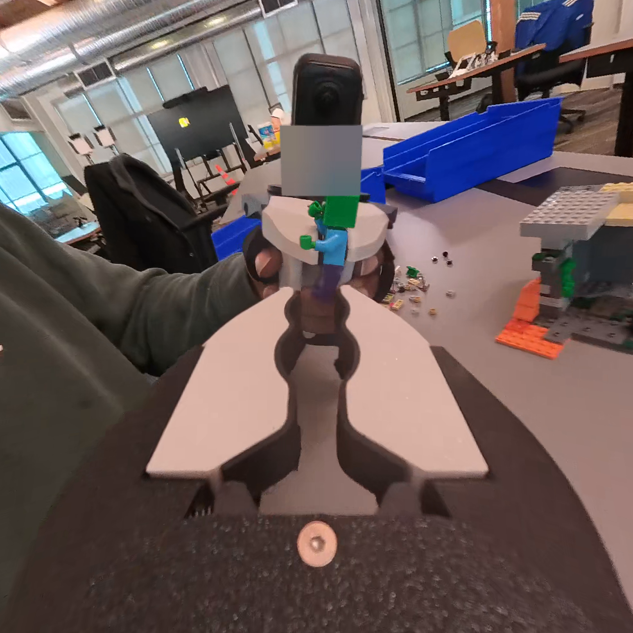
Prompt: Is pixel (96, 374) or pixel (553, 453) the nearer one?
Response: pixel (553, 453)

Prompt: Is pixel (627, 127) or pixel (62, 411) the nearer one?
Response: pixel (62, 411)

Prompt: Is pixel (348, 384) or pixel (625, 548) the nearer one?
Response: pixel (348, 384)

